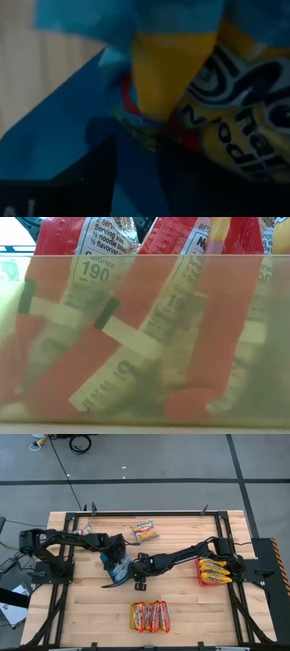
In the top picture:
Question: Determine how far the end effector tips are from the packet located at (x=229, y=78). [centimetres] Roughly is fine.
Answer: 6 cm

